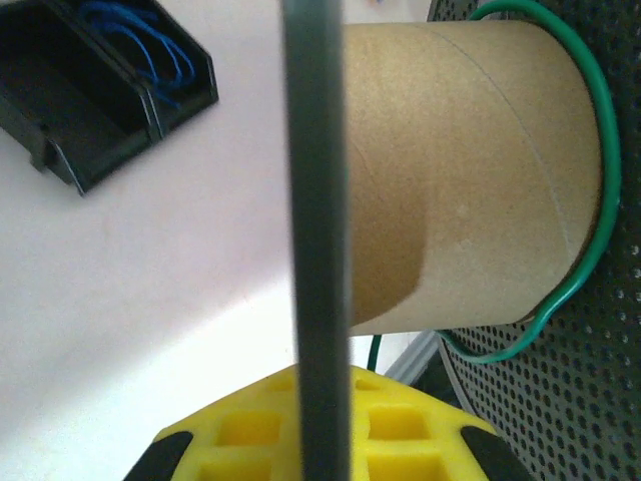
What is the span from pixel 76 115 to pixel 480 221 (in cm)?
51.6

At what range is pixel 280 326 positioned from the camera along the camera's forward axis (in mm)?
522

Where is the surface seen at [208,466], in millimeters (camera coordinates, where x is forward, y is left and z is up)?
(58, 17, -33)

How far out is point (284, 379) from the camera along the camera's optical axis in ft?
0.27

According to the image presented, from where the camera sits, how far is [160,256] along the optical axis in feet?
1.51

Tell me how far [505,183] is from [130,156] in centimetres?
46.3

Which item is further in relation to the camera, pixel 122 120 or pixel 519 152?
pixel 122 120

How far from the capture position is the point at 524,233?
0.262 ft

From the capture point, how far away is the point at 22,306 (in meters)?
0.37

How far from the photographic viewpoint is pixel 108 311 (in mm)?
408

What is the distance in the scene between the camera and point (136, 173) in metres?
0.48

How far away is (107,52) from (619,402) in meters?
0.52

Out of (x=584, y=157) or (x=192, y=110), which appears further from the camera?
(x=192, y=110)

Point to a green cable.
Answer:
[604,150]

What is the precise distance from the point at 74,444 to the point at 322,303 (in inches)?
16.67

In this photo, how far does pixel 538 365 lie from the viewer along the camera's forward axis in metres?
0.11

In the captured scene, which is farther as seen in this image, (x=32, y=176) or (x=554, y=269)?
(x=32, y=176)

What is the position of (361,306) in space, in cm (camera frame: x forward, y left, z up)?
(8.5, -0.9, -1.4)
